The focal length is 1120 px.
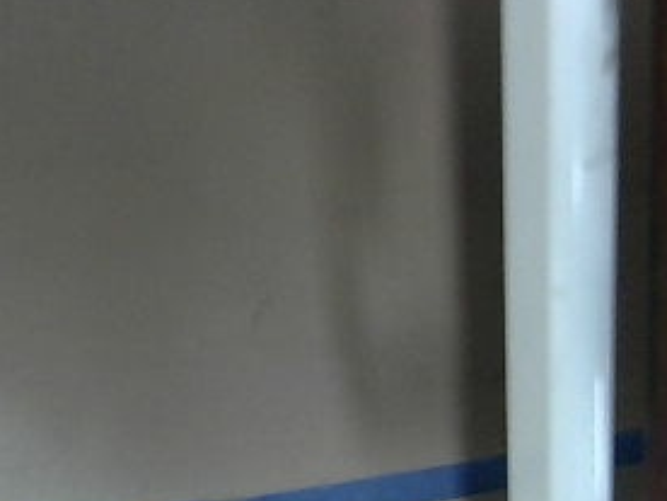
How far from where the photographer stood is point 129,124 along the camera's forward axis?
258mm

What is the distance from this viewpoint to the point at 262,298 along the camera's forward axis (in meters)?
0.27

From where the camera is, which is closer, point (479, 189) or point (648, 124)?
point (648, 124)

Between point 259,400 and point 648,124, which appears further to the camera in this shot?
point 259,400

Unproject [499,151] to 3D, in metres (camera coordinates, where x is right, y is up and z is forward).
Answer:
(0.040, 0.024, 0.285)

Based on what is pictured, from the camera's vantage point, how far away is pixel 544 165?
0.400ft

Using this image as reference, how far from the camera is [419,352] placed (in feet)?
0.94

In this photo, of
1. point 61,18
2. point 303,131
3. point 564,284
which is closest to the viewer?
point 564,284

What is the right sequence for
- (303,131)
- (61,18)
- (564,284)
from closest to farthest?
(564,284), (61,18), (303,131)

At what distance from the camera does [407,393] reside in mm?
288

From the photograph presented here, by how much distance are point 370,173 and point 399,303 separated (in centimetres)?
3.4

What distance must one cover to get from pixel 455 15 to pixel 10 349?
0.431 feet

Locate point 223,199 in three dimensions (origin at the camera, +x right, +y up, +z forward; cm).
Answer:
(-2.6, 1.2, 26.7)

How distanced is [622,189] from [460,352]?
5.6cm

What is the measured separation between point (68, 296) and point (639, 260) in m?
0.14

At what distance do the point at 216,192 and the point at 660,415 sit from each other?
125mm

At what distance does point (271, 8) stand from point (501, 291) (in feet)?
0.30

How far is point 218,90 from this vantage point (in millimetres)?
263

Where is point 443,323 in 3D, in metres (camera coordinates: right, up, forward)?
(0.028, -0.019, 0.288)

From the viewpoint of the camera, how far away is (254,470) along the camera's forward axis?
0.916 feet

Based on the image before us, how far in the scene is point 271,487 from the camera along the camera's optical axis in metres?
0.28

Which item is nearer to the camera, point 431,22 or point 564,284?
point 564,284

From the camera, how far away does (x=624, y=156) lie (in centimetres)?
26.5
